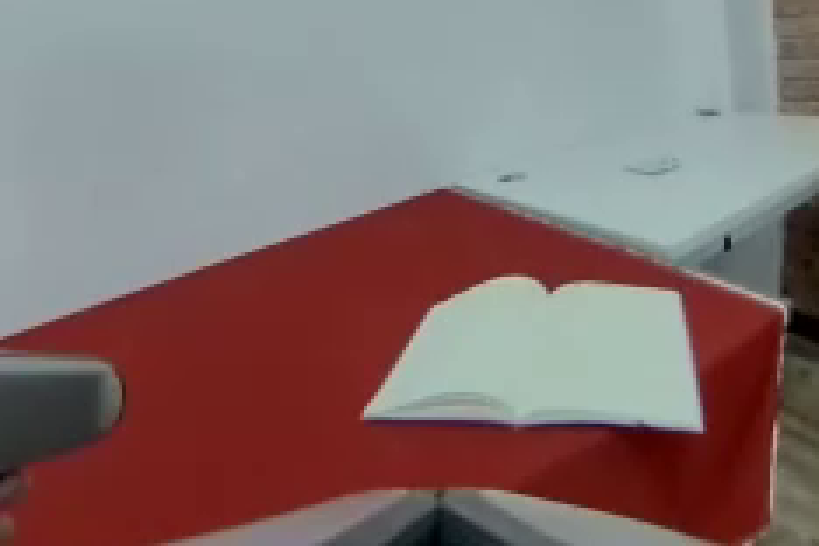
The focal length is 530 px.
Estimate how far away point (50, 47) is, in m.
0.806
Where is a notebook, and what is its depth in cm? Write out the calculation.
Pixel: (554, 348)
Opposite edges: (402, 348), (689, 358)
Size in pixels = √((689 − 402)² + (358 − 348)²) = 287 px
Actual size ≈ 29.2 cm
Distance = focal length × actual size / size in pixels = 530 × 29.2 / 287 = 53.9 cm
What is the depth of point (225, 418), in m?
0.524
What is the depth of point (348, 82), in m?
1.046
